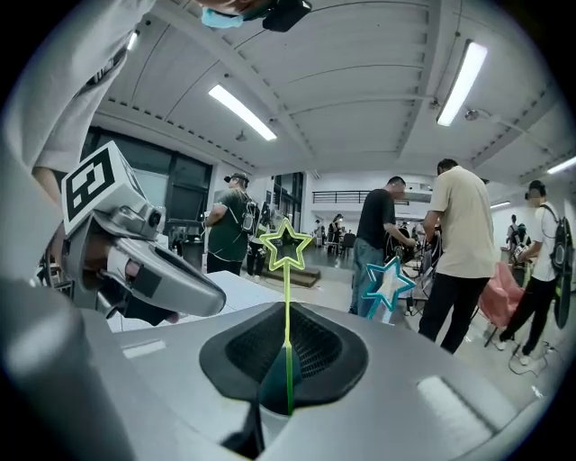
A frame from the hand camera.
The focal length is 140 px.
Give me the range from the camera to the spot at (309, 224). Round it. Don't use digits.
five hundred twenty-six centimetres

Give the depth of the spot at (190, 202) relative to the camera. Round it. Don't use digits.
two hundred sixty-one centimetres

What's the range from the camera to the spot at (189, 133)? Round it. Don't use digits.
one hundred ninety-seven centimetres

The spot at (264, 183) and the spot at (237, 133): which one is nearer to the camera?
the spot at (237, 133)

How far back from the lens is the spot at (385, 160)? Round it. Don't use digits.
two hundred thirty-five centimetres

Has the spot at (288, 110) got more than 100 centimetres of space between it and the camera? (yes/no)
yes

